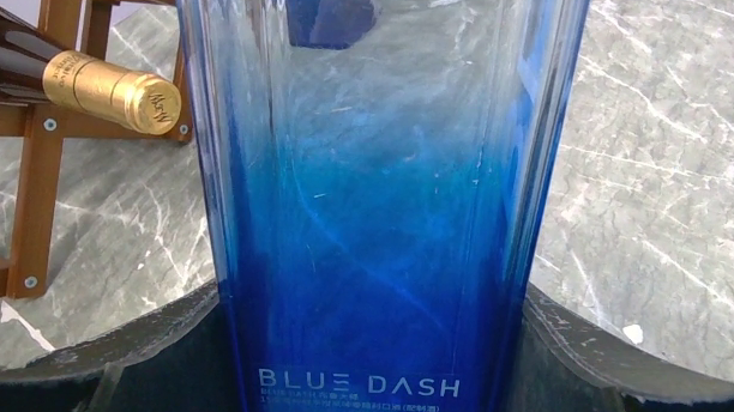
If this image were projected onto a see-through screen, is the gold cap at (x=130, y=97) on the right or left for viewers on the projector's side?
Left
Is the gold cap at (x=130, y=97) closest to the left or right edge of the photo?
Left
